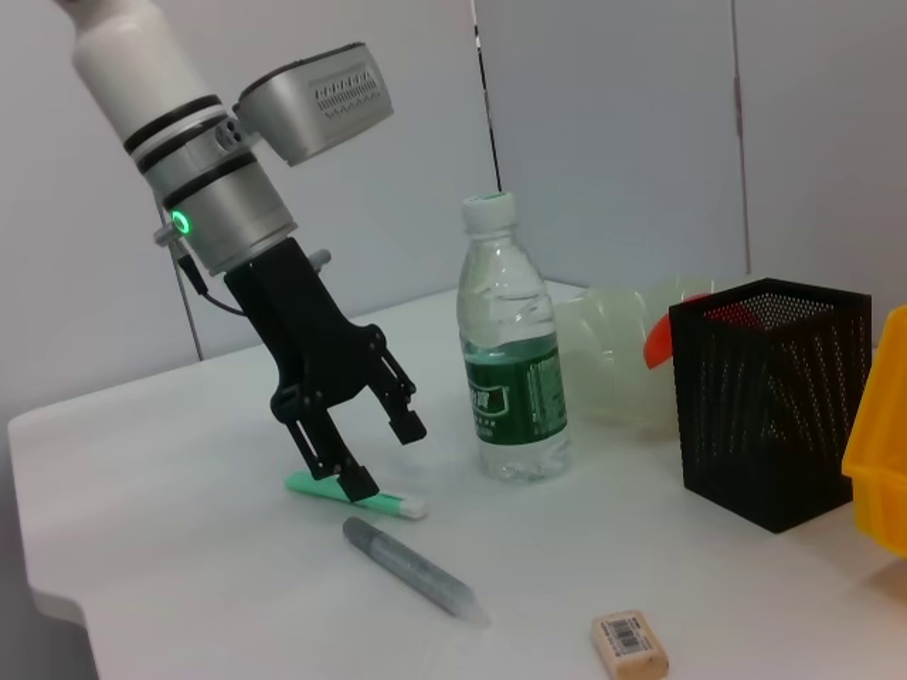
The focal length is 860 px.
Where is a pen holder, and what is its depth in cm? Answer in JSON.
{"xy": [773, 354], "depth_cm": 41.9}
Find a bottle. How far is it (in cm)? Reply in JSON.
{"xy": [505, 310], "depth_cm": 51.5}
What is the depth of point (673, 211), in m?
0.817
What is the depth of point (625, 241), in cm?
89.4
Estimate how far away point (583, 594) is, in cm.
42.6
